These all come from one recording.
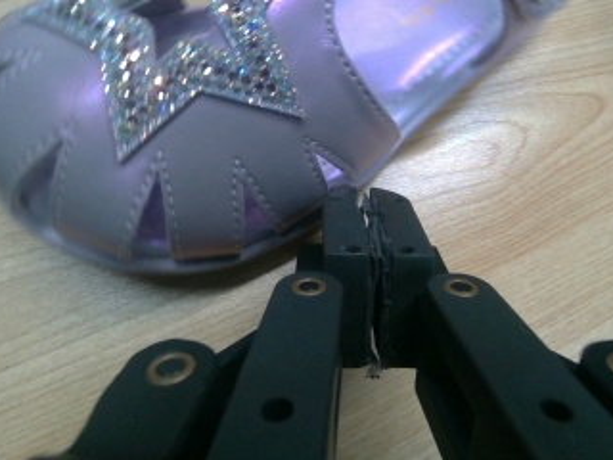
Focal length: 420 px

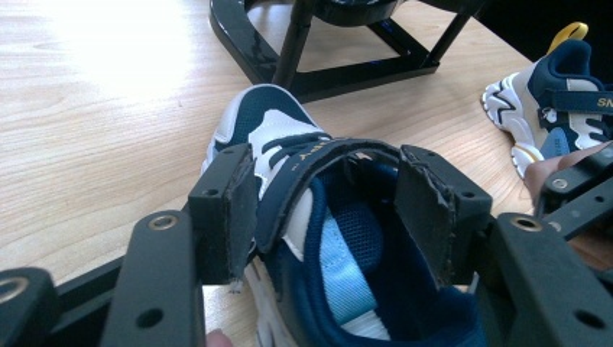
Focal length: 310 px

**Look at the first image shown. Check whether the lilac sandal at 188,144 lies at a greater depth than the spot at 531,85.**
no

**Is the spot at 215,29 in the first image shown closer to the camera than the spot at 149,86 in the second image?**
yes

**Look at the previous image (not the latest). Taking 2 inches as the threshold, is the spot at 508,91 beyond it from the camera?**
yes

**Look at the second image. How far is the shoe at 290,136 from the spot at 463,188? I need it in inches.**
4.7 inches

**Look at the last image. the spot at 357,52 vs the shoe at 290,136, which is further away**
the spot at 357,52

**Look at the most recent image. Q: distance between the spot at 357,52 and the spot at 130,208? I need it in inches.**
12.4 inches

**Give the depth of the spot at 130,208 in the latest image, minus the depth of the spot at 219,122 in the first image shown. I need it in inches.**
3.9 inches

